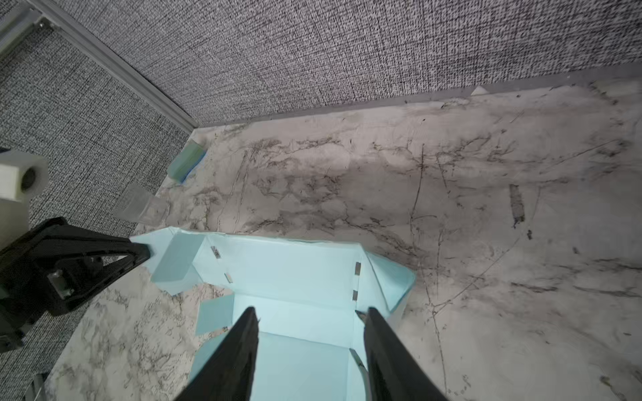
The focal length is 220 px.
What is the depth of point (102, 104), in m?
0.622
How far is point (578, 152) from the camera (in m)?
0.225
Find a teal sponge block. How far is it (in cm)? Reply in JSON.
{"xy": [192, 152], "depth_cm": 61.1}
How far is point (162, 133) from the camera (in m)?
0.743
